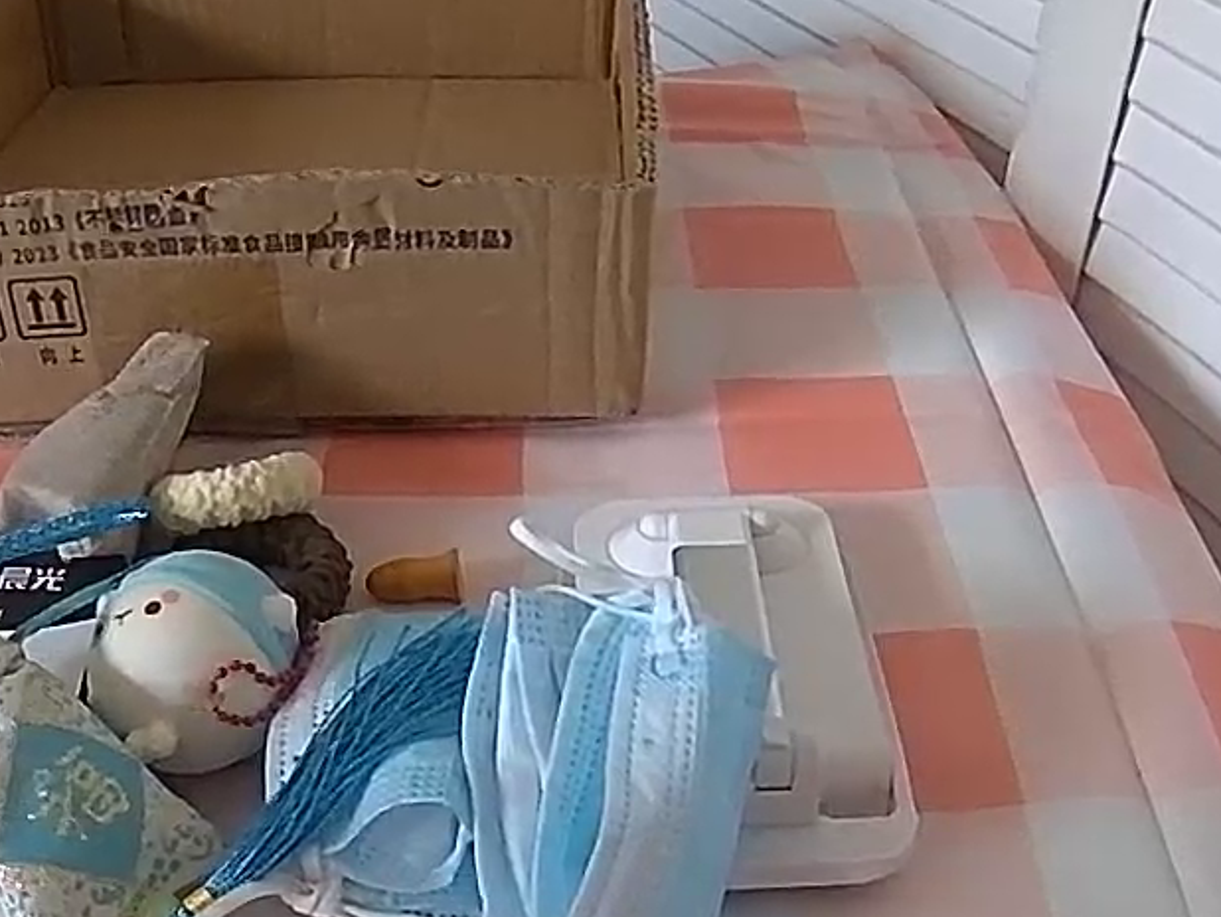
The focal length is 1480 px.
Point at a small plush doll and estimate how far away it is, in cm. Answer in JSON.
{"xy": [200, 647], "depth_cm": 29.6}
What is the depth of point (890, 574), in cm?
37.4
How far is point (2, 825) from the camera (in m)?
0.26
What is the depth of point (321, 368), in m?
0.40
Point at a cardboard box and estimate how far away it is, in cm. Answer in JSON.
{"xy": [68, 210], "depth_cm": 36.0}
